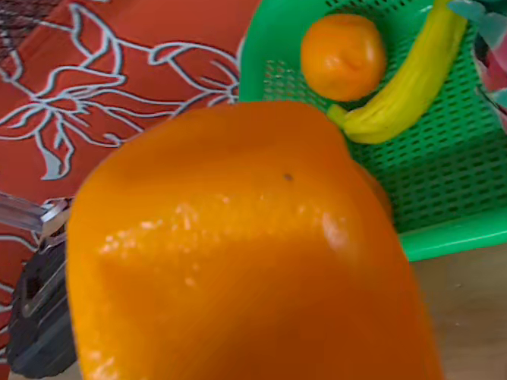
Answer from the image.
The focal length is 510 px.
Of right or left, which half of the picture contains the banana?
right
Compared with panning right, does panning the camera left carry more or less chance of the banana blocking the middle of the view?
less
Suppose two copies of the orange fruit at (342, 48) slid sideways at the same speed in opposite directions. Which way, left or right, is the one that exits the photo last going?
left
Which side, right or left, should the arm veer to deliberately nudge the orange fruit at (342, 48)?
right
